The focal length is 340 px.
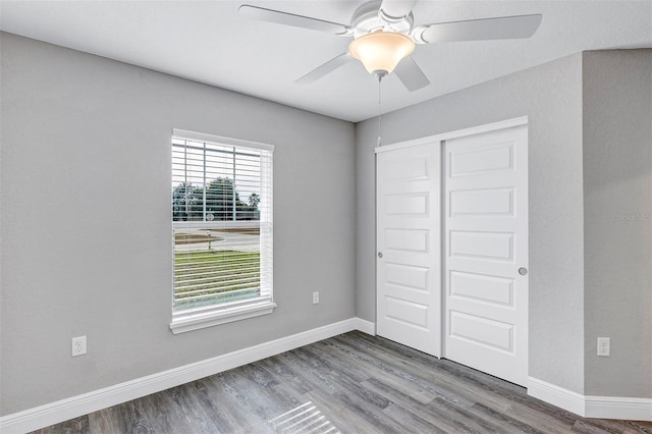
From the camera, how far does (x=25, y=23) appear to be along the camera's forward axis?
6.30 feet

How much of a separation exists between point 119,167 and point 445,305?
2904 mm

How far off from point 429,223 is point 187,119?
231cm

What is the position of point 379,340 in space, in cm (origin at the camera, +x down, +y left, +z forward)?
(131, -57, 359)

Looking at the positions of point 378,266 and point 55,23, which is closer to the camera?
point 55,23

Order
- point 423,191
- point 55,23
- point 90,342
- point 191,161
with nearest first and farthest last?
point 55,23
point 90,342
point 191,161
point 423,191

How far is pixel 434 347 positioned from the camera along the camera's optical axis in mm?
3170

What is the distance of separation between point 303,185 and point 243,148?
72cm

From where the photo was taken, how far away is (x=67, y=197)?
220cm

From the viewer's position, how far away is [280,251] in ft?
10.8

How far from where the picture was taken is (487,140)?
2.80 m

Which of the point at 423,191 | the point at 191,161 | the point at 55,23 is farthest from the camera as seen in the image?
the point at 423,191

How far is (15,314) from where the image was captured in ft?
6.68

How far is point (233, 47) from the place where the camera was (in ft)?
7.17

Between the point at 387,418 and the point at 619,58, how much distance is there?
2.84 metres

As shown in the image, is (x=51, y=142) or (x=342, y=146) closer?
(x=51, y=142)

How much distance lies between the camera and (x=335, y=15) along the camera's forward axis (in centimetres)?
183

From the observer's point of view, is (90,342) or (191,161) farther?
(191,161)

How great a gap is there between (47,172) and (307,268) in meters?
2.24

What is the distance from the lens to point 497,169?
107 inches

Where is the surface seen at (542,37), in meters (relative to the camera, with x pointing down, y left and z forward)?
(-1.10, -1.32, 2.07)

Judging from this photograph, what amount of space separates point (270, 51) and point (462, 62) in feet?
4.45

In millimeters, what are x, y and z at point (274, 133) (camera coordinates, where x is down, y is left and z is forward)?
(-796, 493, 3246)
